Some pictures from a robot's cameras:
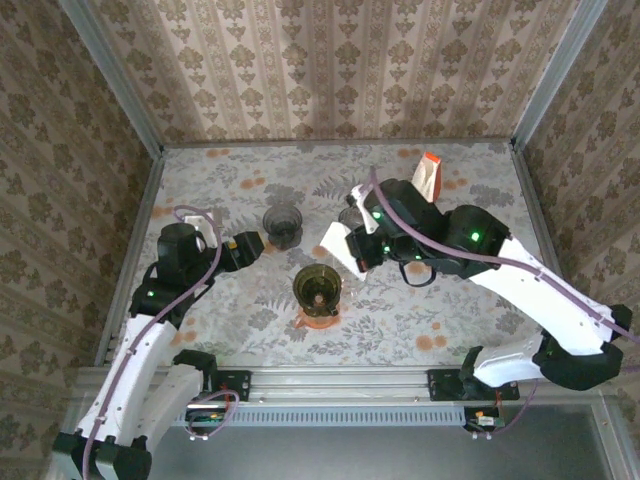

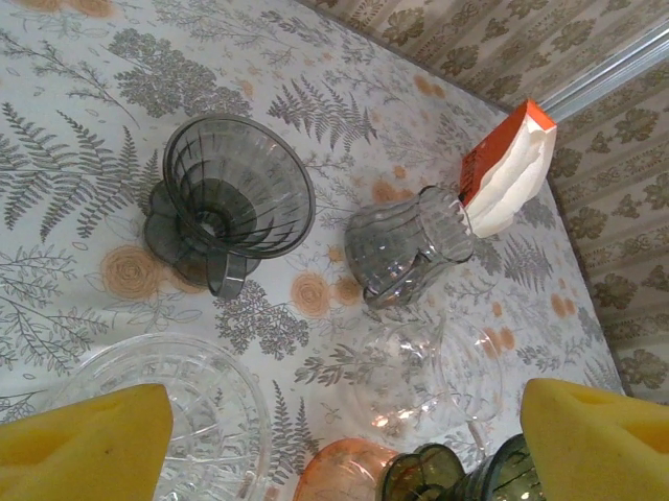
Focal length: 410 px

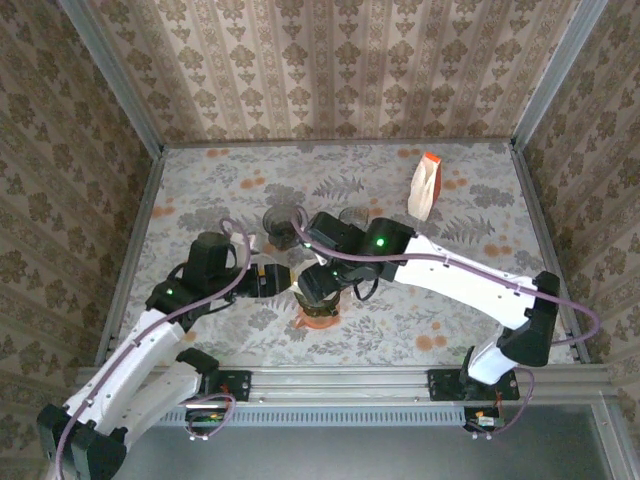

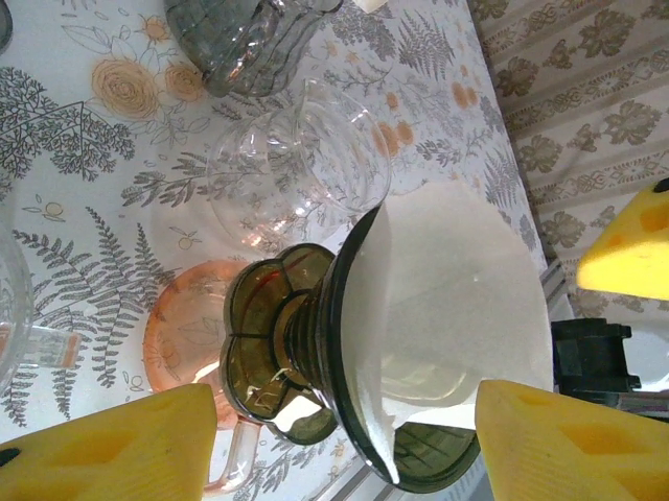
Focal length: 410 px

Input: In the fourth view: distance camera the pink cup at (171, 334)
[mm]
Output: 248 millimeters
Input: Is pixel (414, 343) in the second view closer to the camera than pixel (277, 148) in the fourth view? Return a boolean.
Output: false
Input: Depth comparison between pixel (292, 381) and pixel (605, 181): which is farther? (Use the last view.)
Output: pixel (605, 181)
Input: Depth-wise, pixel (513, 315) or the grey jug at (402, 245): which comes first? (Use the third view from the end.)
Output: the grey jug at (402, 245)
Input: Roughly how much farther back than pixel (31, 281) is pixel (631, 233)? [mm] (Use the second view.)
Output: 496 millimeters
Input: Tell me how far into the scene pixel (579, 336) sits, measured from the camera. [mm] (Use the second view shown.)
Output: 649 millimeters
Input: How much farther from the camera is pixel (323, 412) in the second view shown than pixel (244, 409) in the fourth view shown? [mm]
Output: 157 millimeters
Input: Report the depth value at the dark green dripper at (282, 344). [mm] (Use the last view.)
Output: 191 millimeters
